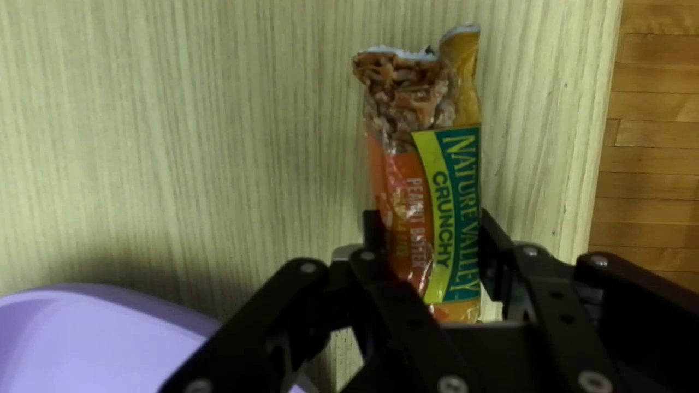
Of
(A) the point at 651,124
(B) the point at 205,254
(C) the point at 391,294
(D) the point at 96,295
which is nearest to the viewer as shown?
(C) the point at 391,294

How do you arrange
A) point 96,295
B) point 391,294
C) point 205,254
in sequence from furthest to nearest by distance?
point 205,254 > point 96,295 > point 391,294

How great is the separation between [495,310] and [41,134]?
0.218m

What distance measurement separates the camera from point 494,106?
0.167 meters

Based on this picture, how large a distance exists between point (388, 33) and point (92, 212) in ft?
0.497

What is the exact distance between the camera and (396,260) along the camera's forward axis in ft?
0.490

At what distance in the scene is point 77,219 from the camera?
18.0cm

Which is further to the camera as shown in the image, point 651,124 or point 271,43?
point 651,124

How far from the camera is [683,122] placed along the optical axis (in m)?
0.873

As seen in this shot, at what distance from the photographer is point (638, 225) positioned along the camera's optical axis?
3.060 feet

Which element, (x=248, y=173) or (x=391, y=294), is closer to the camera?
(x=391, y=294)

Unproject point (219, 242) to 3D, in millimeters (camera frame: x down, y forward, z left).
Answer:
(23, 182, 61)

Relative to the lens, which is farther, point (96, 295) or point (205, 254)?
point (205, 254)

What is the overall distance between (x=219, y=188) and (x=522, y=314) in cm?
13.0

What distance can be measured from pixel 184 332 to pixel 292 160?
0.082m

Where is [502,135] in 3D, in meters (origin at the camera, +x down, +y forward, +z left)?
(-0.024, 0.170, -0.063)

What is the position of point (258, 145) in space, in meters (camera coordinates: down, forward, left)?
(-0.020, 0.172, 0.041)

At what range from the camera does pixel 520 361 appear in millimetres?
84

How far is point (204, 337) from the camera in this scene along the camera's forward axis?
159 millimetres

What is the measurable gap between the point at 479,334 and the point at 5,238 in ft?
0.686

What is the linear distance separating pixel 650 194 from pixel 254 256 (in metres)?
1.030

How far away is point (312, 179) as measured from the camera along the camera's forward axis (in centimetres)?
17.5

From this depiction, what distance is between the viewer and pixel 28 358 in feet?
0.644
